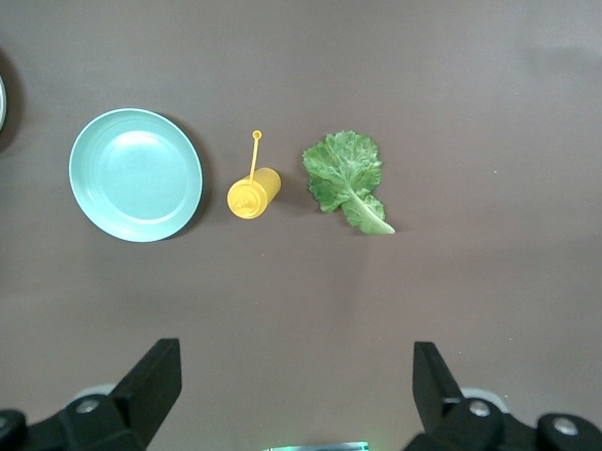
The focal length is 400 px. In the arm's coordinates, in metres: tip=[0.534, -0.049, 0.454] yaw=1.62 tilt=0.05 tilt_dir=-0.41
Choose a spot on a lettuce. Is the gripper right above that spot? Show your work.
Lettuce: pixel (347, 177)
Spot straight below the gripper: (323, 197)
Offset right in the picture ≈ 0.037 m
Offset up in the picture ≈ 0.030 m
Picture right, in the arm's axes = (cos(yaw), sin(yaw)) = (cos(1.62), sin(1.62)) = (-0.049, 0.999)
Picture up, in the arm's axes = (-sin(yaw), cos(yaw)) = (-0.999, -0.049)
Move = offset right × picture right + offset up × picture up = 0.037 × (-0.049, 0.999) + 0.030 × (-0.999, -0.049) = (-0.032, 0.035) m
Target = tip + move = (0.534, -0.049) + (-0.032, 0.035) = (0.502, -0.014) m
Distance to move = √((-0.032)² + 0.035²) = 0.047 m
Lined up (within 0.02 m)? 0.047 ≥ 0.02, so no
